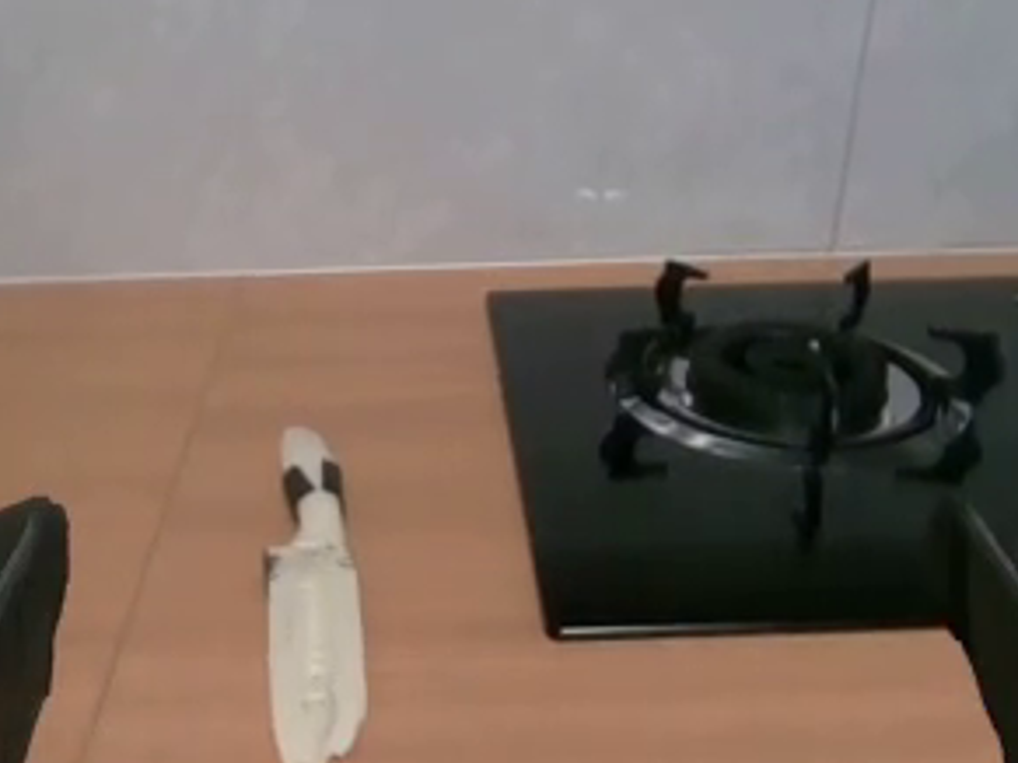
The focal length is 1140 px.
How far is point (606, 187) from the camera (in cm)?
89.6
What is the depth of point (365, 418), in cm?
67.7
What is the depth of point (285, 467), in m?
0.599
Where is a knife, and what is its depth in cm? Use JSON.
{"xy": [320, 684], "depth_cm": 45.6}
